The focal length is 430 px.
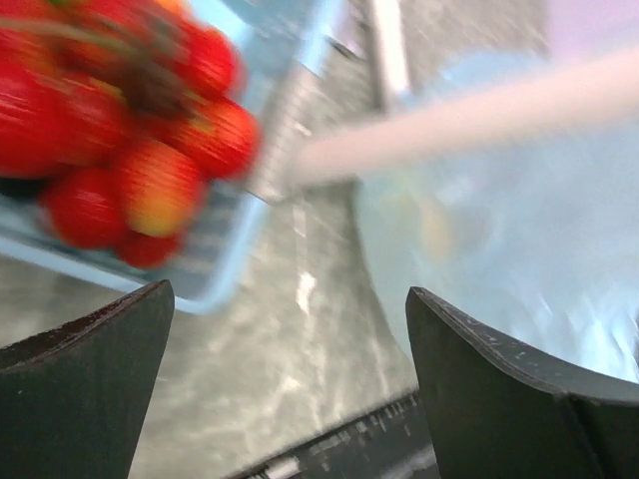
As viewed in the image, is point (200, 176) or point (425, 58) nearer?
point (200, 176)

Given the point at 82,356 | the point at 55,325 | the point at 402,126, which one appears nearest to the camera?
the point at 82,356

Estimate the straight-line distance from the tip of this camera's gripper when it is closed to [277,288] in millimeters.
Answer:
187

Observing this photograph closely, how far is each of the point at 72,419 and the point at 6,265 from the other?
169 mm

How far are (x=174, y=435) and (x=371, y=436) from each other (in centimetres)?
20.4

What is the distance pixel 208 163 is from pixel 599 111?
0.471ft

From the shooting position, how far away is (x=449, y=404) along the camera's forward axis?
104 millimetres

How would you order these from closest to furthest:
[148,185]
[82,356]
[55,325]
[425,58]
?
[82,356], [148,185], [55,325], [425,58]

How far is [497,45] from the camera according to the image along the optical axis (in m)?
0.614

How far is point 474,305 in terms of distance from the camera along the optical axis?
1.179ft

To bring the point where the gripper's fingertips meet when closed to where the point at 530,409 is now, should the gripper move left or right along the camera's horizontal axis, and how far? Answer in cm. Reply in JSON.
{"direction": "right", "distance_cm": 4.4}

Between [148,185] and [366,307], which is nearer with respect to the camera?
[148,185]

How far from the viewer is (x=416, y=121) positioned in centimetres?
18.3

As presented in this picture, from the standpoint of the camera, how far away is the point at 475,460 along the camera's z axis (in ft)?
0.292

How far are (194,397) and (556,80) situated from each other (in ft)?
0.870

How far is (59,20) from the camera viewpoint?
14.2 cm

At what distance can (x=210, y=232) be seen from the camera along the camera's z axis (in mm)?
217

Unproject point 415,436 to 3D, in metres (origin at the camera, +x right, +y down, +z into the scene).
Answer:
(0.101, 0.207, 0.452)

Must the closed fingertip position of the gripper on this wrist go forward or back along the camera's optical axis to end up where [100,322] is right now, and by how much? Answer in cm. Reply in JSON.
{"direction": "back", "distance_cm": 4.9}

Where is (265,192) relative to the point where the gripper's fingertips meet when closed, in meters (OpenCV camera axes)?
(-0.017, -0.042, 0.068)

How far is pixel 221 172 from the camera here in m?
0.189

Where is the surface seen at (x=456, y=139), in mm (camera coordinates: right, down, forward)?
(55, -40, 173)

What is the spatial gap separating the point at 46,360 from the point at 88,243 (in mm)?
114

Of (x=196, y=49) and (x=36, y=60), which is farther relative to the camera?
(x=196, y=49)

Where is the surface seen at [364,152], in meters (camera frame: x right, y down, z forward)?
(0.021, -0.041, 0.204)

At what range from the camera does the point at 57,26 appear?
137mm

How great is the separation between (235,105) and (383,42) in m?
0.262
